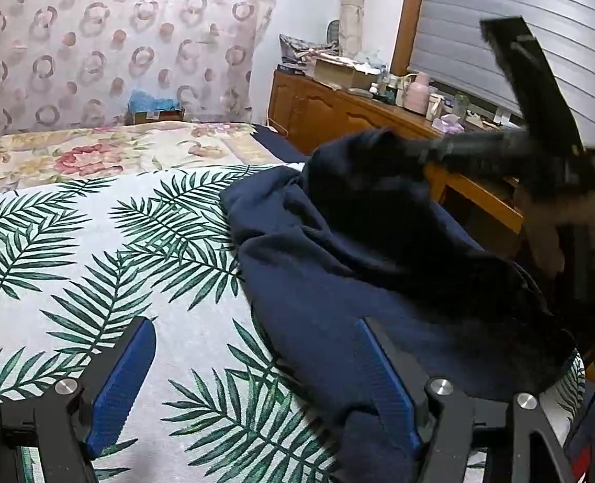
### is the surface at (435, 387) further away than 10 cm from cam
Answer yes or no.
No.

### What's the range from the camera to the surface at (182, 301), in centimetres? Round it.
20

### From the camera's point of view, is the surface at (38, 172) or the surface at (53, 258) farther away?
surface at (38, 172)

